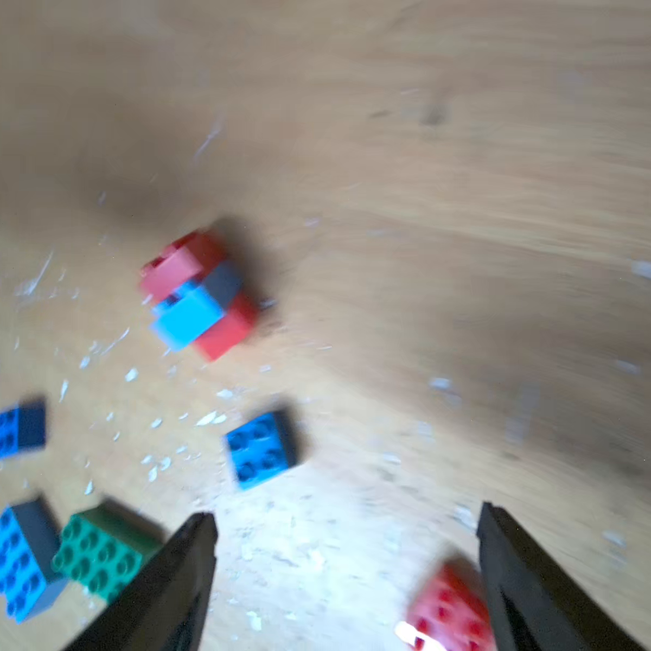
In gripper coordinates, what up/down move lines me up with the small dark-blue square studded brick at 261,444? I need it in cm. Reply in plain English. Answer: The up/down offset of the small dark-blue square studded brick at 261,444 from the tool axis, in the tool frame, is 5.8 centimetres down.
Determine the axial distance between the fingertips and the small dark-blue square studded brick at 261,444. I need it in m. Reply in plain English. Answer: The fingertips would come level with the small dark-blue square studded brick at 261,444 after a forward move of 0.090 metres.
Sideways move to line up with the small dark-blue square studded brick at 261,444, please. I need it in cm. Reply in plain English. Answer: Compared with the fingertips, the small dark-blue square studded brick at 261,444 sits off to the side by 4.4 centimetres to the left.
